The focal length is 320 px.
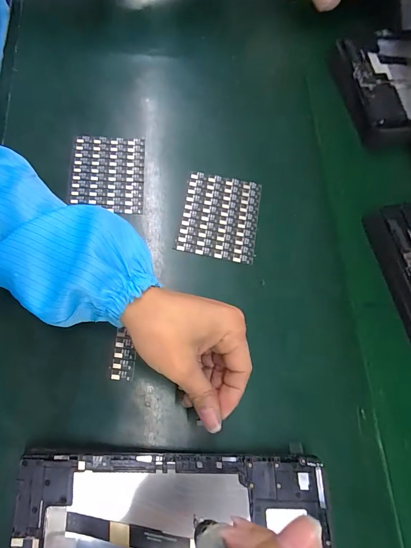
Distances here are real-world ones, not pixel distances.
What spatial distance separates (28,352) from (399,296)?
1.199ft

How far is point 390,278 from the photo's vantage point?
372 millimetres

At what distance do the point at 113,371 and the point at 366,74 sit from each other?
0.45m

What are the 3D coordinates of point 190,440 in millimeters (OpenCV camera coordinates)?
(-19, 157, 285)

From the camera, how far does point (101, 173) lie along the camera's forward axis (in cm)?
35.6

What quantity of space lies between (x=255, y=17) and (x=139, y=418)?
0.56 metres

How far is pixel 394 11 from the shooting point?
0.52 m

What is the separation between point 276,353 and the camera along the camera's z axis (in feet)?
1.10

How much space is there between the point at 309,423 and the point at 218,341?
15.3cm

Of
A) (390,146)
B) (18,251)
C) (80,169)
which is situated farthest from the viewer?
(390,146)

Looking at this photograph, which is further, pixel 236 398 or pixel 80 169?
pixel 80 169

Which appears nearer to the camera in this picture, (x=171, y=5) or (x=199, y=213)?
(x=199, y=213)

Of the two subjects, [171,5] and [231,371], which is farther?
[171,5]

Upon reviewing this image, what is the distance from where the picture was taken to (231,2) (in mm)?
521

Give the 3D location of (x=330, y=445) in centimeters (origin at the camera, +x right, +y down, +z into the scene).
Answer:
(10.5, 16.1, 30.8)

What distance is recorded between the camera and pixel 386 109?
17.74 inches

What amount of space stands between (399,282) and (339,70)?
280 mm

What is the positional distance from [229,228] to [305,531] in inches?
10.87

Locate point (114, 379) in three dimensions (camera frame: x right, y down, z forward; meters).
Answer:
(-0.089, 0.102, 0.279)

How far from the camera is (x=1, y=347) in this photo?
26.4cm

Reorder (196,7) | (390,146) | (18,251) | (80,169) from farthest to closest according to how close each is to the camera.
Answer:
(196,7) → (390,146) → (80,169) → (18,251)

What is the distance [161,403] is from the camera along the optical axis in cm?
28.9

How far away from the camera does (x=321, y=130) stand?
1.685 feet
